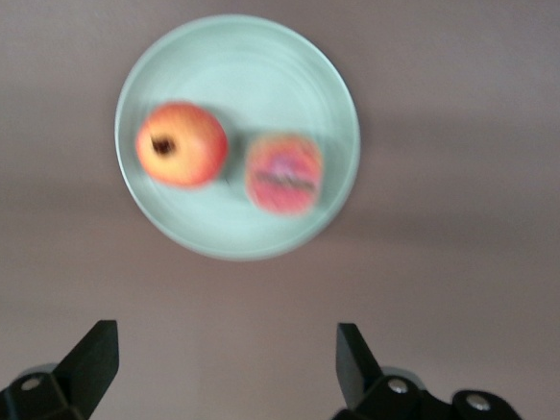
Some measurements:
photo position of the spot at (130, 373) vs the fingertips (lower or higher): lower
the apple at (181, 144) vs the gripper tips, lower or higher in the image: higher
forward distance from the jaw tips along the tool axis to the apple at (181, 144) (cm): 14
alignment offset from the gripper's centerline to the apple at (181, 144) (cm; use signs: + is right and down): -5, -8
